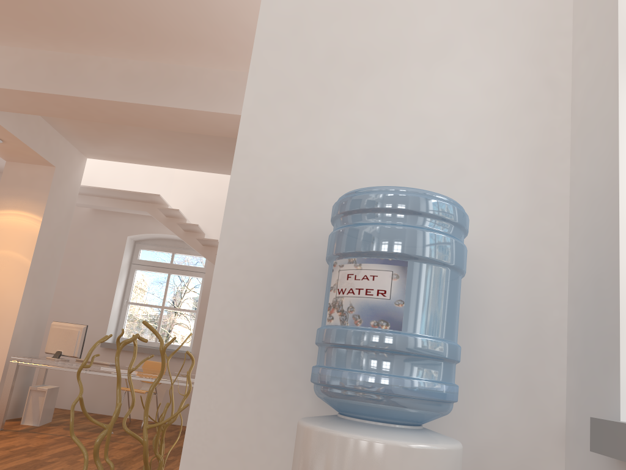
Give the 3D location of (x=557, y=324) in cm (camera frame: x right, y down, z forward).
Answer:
(76, 28, 168)

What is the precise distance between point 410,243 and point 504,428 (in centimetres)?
72

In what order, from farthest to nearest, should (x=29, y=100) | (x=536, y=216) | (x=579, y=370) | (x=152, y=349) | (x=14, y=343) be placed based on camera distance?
1. (x=152, y=349)
2. (x=14, y=343)
3. (x=29, y=100)
4. (x=536, y=216)
5. (x=579, y=370)

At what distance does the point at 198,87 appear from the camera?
4614 millimetres

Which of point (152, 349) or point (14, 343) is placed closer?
point (14, 343)

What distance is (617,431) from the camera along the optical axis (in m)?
1.21

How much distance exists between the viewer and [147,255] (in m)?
10.5

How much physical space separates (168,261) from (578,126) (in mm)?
9441

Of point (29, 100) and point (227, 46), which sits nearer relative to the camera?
point (227, 46)

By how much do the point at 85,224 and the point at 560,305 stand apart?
26.4 ft

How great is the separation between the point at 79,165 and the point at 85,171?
155 cm

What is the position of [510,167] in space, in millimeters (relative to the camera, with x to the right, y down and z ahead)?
(658, -223, 1808)

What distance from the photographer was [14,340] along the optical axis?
20.4ft

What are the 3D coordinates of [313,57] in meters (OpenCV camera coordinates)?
(0.00, -0.63, 1.92)

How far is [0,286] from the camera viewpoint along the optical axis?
6293 mm

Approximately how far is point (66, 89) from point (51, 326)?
119 inches

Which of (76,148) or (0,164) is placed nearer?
(76,148)

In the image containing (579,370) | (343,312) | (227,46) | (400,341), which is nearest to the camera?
(400,341)

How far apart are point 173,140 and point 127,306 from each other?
331 cm

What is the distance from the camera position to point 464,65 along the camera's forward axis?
74.8 inches

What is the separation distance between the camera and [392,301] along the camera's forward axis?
1276 millimetres

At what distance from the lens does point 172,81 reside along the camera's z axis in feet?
15.2

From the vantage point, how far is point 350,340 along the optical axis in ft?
4.19
